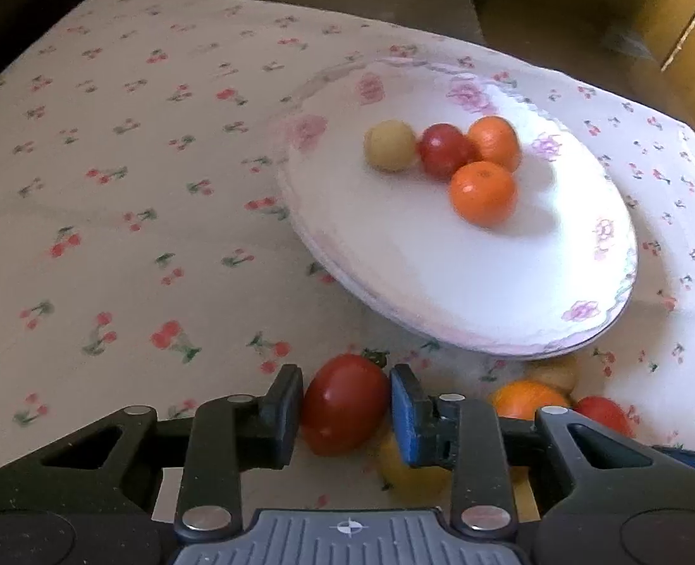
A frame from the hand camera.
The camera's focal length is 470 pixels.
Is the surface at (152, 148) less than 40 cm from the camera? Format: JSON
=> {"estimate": true}
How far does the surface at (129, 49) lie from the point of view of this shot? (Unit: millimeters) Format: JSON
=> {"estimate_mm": 262}
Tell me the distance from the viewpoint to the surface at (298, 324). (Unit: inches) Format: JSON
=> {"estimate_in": 7.4}
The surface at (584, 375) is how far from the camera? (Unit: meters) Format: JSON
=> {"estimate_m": 0.202}
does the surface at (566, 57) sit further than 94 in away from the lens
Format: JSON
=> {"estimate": false}
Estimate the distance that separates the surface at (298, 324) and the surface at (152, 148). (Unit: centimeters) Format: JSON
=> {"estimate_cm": 12.0}
